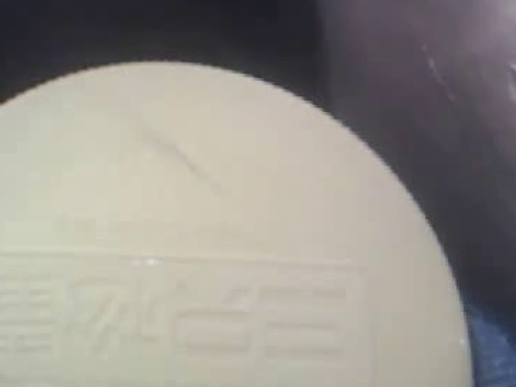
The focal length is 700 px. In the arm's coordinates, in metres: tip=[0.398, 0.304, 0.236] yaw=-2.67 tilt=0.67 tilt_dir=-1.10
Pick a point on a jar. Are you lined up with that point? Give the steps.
Jar: pixel (158, 304)
Spot straight below the gripper: (159, 330)
Offset right in the image ≈ -0.001 m
Offset up in the image ≈ 0.000 m
Image right, in the arm's axes = (cos(yaw), sin(yaw)) = (cos(-2.67), sin(-2.67)) = (-0.891, -0.454)
Image up, in the arm's axes = (-sin(yaw), cos(yaw)) = (0.454, -0.891)
Move = offset right × image right + offset up × image up = -0.001 × (-0.891, -0.454) + 0.000 × (0.454, -0.891) = (0.001, 0.000) m
New position = tip + move = (0.398, 0.304) + (0.001, 0.000) = (0.399, 0.304) m
Distance to move = √(0.001² + 0.000²) = 0.001 m
Lined up (within 0.02 m)? 0.001 < 0.02, so yes
